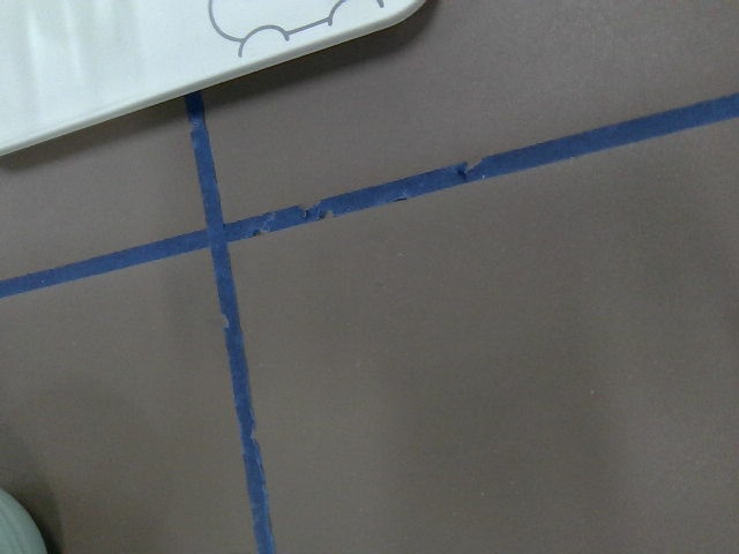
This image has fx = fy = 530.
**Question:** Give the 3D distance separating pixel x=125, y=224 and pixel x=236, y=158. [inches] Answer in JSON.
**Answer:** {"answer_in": 3.0}

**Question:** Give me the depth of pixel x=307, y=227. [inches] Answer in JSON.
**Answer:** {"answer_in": 10.6}

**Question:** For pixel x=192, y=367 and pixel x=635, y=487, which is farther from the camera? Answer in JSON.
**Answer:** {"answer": "pixel x=192, y=367"}

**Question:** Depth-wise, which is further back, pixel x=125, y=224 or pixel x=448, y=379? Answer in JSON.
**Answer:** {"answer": "pixel x=125, y=224"}

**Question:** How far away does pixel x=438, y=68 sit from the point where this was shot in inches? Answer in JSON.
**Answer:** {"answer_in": 10.0}

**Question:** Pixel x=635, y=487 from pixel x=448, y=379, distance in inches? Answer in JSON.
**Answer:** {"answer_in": 3.5}

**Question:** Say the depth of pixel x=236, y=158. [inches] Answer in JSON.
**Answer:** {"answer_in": 11.0}

